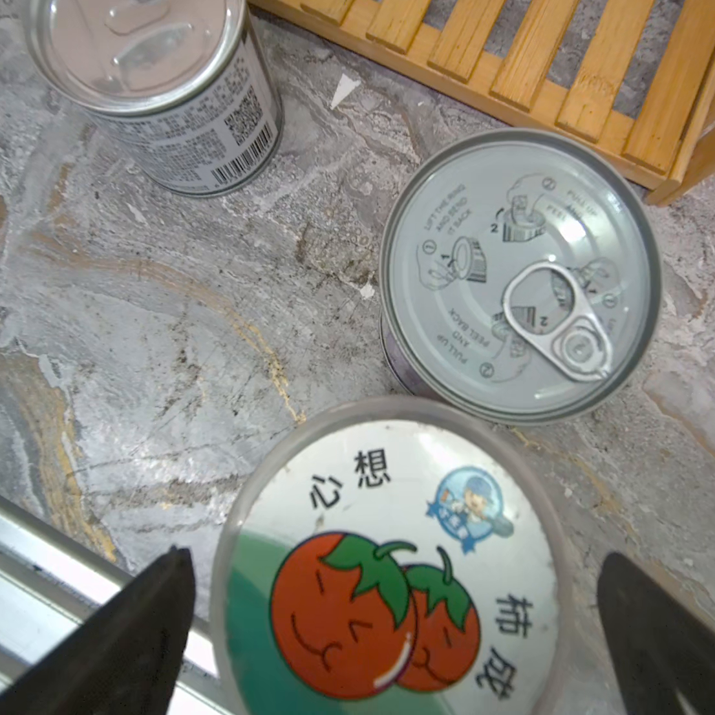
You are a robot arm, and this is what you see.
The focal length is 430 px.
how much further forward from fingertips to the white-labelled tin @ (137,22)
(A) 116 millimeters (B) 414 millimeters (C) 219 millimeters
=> A
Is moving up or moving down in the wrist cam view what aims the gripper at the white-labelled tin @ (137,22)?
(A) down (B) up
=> B
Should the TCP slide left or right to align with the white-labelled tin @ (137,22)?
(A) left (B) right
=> A
